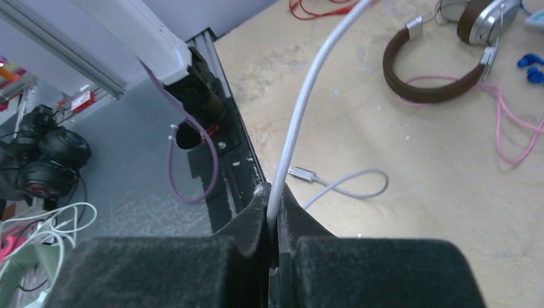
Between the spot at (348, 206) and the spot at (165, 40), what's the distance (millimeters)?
362

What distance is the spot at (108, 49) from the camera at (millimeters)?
684

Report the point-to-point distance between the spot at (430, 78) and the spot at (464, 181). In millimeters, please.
178

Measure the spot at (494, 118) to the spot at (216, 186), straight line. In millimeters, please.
449

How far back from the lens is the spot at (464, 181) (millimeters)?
369

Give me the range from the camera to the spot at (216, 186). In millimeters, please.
512

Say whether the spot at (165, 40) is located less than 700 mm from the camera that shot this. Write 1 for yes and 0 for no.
1

